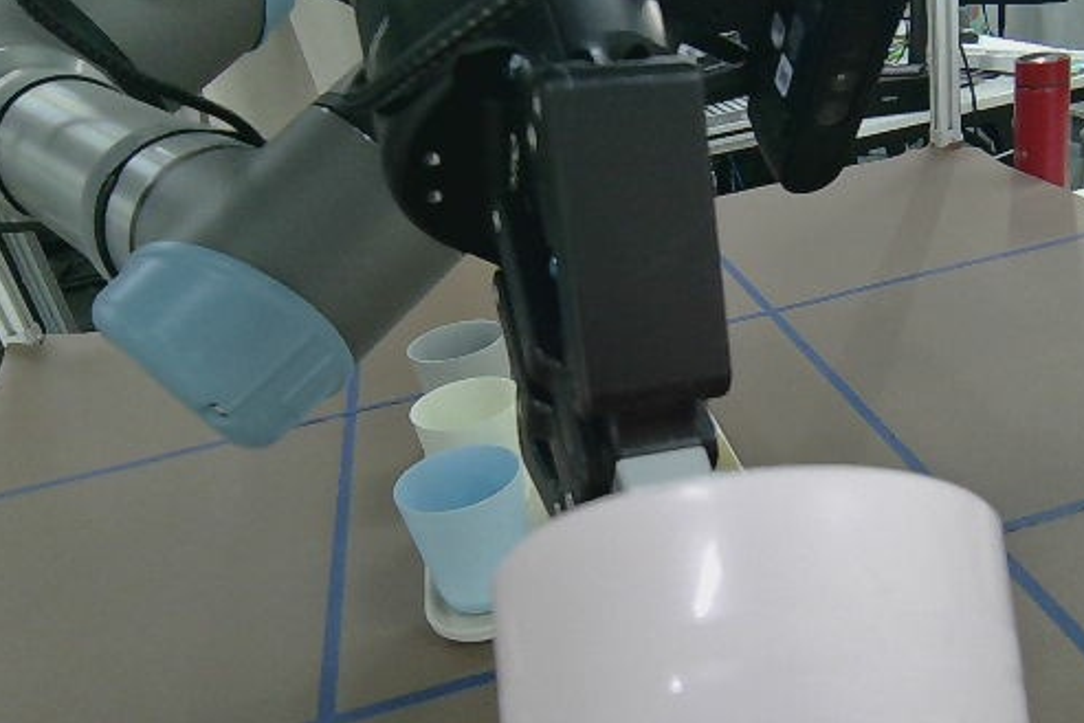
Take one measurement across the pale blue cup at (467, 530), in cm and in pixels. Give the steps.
Actual size ≈ 6.6 cm
Opposite edges: (421, 552), (524, 503)
Size in pixels = sqrt((524 - 421)^2 + (552 - 503)^2) = 114 px
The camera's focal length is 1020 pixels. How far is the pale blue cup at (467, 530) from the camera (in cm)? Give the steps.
Depth = focal length * actual size / size in pixels = 1020 * 6.6 / 114 = 59.1 cm
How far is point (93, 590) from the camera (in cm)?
71.7
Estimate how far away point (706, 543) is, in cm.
13.2
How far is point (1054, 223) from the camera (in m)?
1.077
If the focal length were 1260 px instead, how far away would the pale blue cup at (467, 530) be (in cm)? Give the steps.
Depth = focal length * actual size / size in pixels = 1260 * 6.6 / 114 = 72.9 cm
